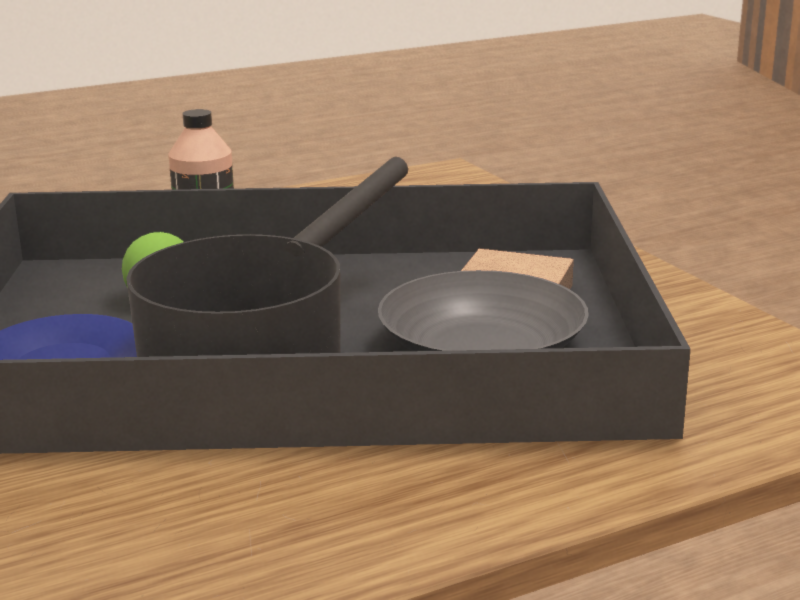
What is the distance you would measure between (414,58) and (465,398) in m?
5.280

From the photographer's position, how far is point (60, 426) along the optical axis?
3.027 feet

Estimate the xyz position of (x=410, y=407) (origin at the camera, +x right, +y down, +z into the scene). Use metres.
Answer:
(0.008, 0.080, 0.923)

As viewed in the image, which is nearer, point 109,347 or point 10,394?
point 10,394

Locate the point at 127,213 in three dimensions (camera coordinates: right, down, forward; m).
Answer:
(-0.278, -0.088, 1.274)

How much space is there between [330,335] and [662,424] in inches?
10.43

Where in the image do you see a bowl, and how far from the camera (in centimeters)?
(482, 312), 113.1 centimeters

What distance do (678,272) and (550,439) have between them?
376mm

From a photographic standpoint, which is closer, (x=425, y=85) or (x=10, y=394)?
(x=10, y=394)

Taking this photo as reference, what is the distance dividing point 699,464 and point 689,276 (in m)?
0.368

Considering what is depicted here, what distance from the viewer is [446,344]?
108.1 cm

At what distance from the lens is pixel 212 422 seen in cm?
92.4

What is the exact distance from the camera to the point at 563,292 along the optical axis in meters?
1.106

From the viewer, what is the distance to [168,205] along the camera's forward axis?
1.271 metres

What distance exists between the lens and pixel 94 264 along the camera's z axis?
1278 millimetres

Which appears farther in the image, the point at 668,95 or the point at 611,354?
the point at 668,95

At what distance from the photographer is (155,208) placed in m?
1.272

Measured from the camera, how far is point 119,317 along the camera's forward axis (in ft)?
3.783
